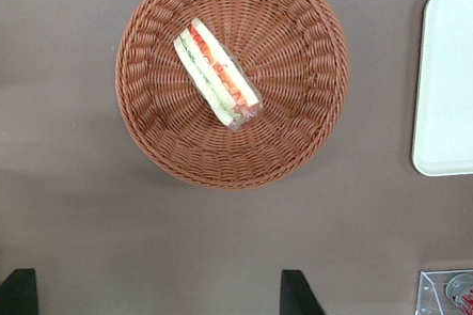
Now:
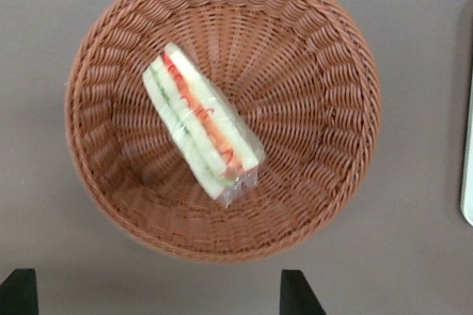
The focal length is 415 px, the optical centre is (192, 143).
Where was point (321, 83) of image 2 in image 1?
[307, 55]
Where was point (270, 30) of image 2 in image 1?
[270, 12]
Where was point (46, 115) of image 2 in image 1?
[96, 72]
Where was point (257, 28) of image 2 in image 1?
[260, 10]
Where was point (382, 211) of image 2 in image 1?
[352, 159]
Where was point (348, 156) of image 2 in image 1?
[324, 109]
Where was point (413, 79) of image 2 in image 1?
[377, 55]
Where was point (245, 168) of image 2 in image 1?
[248, 104]
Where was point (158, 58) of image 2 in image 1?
[186, 29]
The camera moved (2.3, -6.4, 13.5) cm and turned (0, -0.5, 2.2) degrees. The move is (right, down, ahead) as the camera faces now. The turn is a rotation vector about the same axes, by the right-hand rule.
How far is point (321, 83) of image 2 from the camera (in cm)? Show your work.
Match in image 1: (307, 55)
Lens distortion: small
Corrected for the turn = (307, 55) rotated by (0, 0.5, -2.2) degrees = (307, 50)
Shift in y = 50 - 83 = -33 px
Pixels from centre = 50 - 143 = -93 px
Depth = (focal length * move down - pixels from centre * move ahead) / shift = (415 * (-6.4) - (-93) * 13.5) / (-33) = (-2656 - (-1255.5)) / (-33) = -1400.5 / (-33) = 42.4 cm
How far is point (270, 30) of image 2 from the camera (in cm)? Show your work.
Match in image 1: (270, 12)
Lens distortion: small
Corrected for the turn = (270, 12) rotated by (0, 0.5, -2.2) degrees = (269, 9)
Shift in y = 9 - 30 = -21 px
Pixels from centre = 9 - 143 = -134 px
Depth = (focal length * move down - pixels from centre * move ahead) / shift = (415 * (-6.4) - (-134) * 13.5) / (-21) = (-2656 - (-1809)) / (-21) = -847 / (-21) = 40.3 cm
